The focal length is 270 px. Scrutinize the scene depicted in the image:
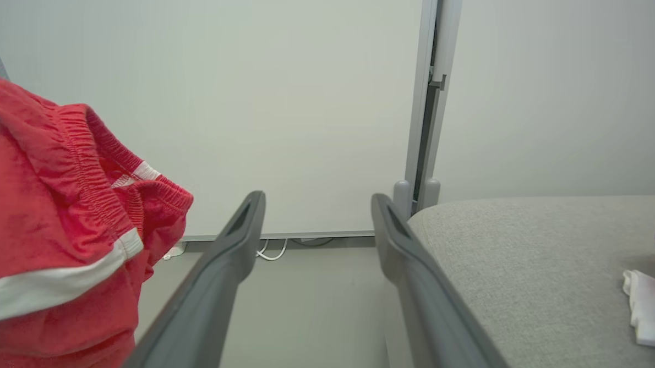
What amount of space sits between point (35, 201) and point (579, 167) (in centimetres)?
97.1

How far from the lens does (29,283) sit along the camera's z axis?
115mm

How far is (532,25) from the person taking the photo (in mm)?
539

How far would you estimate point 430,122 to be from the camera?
2.111 feet

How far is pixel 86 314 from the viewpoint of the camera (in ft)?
0.477

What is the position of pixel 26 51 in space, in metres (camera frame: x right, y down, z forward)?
(-0.683, -0.302, 0.551)

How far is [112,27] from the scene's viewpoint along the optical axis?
538 mm

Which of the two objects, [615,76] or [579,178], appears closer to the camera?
[615,76]

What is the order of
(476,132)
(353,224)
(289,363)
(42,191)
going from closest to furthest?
1. (42,191)
2. (289,363)
3. (476,132)
4. (353,224)

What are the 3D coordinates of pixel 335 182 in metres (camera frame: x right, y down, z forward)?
(0.019, -0.002, 0.707)

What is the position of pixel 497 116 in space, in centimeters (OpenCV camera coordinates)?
(39.4, -15.7, 62.8)

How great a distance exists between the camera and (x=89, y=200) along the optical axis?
0.147 meters

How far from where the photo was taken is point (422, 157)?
2.265 feet

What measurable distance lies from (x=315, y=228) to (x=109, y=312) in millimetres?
628

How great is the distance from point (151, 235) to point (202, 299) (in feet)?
0.630

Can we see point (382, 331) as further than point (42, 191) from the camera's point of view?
Yes

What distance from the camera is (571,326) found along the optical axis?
0.691ft

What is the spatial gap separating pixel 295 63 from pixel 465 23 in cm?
35.6

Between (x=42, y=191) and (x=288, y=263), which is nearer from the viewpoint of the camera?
(x=42, y=191)

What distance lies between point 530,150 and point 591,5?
0.314 meters

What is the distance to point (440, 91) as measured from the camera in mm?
607

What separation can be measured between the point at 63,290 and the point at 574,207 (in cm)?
53.9

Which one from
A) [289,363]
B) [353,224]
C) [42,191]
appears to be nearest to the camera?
[42,191]
